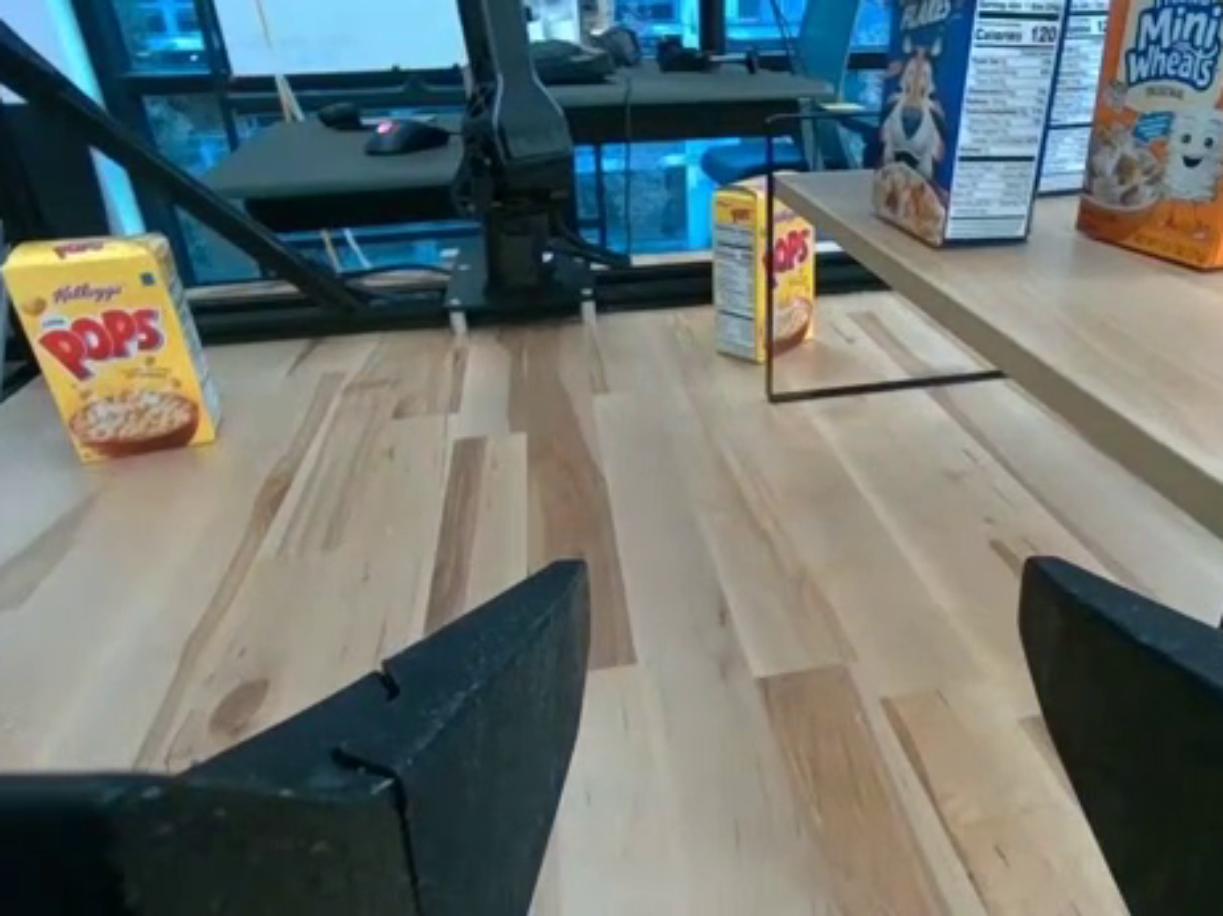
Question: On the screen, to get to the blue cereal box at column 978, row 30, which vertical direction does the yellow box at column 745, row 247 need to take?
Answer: up

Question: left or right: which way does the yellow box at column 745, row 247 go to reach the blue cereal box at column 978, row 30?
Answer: right

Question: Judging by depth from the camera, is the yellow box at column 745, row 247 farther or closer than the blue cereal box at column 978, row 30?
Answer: farther

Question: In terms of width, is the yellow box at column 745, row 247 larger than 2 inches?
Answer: yes

